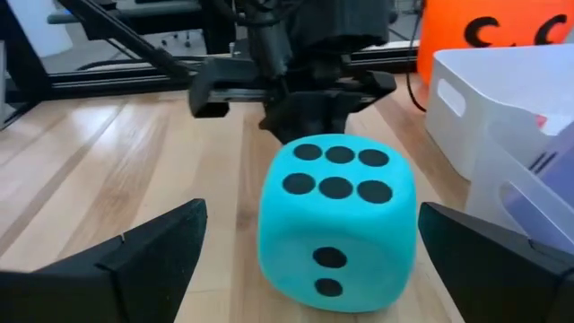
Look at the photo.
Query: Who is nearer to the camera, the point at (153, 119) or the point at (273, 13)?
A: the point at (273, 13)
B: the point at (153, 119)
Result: A
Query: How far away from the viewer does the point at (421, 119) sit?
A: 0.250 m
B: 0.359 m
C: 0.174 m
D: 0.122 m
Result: B
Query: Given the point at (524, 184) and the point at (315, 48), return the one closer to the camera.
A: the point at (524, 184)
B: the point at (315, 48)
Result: A
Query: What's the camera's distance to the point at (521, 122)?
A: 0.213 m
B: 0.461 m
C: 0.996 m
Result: A
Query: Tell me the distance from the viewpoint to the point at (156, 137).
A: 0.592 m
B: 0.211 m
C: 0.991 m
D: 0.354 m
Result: D
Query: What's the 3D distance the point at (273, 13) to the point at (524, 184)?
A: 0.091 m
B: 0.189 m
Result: B
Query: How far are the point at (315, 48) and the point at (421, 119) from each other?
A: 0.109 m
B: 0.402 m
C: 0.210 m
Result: C
